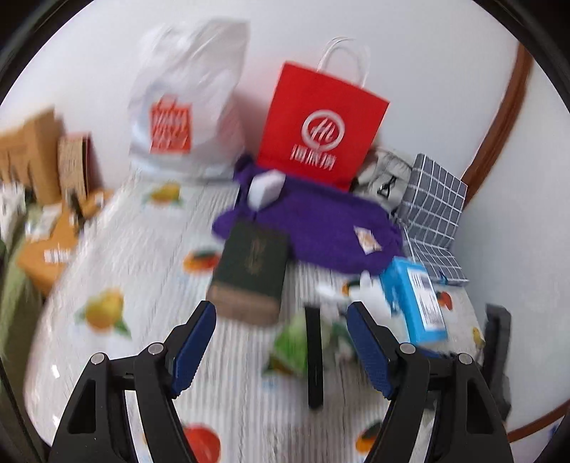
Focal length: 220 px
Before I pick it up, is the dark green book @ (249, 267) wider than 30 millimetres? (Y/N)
Y
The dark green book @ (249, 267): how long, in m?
0.128 metres
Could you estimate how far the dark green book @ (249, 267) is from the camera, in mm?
242 millimetres
